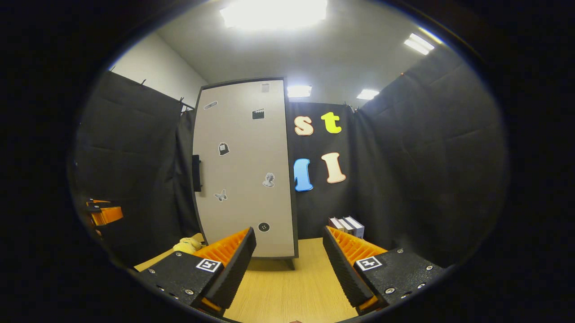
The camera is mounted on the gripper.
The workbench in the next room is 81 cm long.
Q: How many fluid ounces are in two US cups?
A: Two US cups hold 16 US fluid ounces.
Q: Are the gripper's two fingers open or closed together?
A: The gripper's two fingers are open, with a gap between them.
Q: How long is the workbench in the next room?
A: 81 cm
Q: Between the surface at <360, 137> and the door near <245, 170>, which is nearer the lens?
A: The door near <245, 170>
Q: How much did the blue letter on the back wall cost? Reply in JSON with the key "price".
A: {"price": "can't tell from the photo"}
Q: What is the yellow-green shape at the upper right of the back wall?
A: It is a letter "t".
